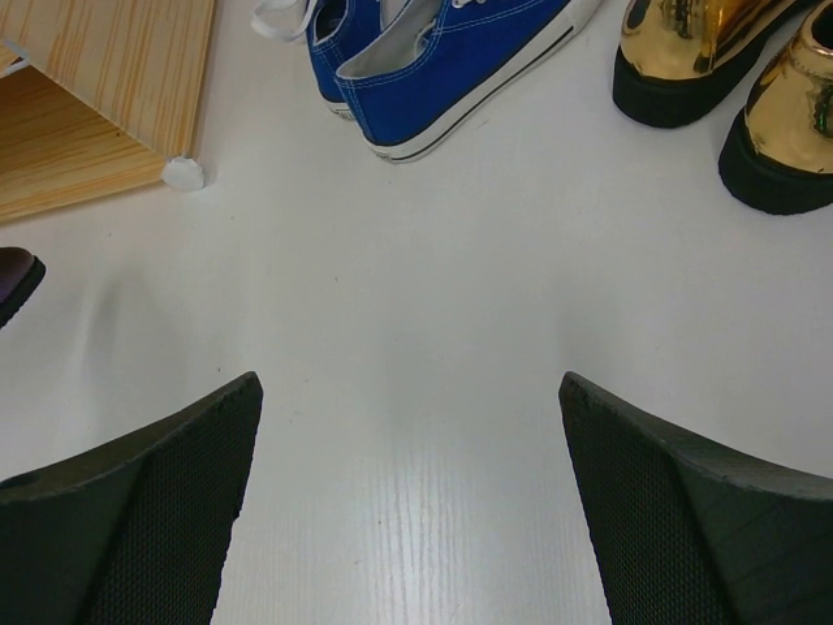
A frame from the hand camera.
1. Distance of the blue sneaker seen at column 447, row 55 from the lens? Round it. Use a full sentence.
Along the camera's viewing axis, the blue sneaker seen at column 447, row 55 is 36 centimetres out.
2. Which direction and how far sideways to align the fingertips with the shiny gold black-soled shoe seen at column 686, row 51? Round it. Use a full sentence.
Seen from the wrist camera, the shiny gold black-soled shoe seen at column 686, row 51 is offset from the fingertips by 16 centimetres to the right.
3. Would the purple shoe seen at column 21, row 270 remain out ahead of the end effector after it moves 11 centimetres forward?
yes
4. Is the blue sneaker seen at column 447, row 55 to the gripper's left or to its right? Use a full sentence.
Relative to the gripper, the blue sneaker seen at column 447, row 55 is on the right.
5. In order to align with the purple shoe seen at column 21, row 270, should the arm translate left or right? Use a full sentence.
With respect to the fingers, the purple shoe seen at column 21, row 270 is located on the left.
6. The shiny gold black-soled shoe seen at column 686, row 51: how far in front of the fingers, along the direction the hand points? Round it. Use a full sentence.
Measured along the approach axis, the fingertips are short of the shiny gold black-soled shoe seen at column 686, row 51 by 22 centimetres.
